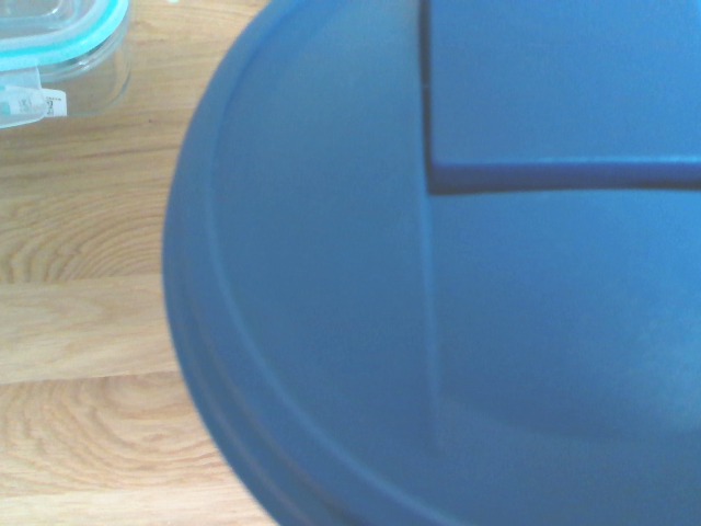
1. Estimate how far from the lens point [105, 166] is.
Approx. 35.6 cm.
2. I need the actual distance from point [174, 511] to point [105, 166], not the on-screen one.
Approx. 18.1 cm.
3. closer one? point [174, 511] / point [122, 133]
Point [174, 511].
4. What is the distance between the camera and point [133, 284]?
Approx. 32.9 cm.
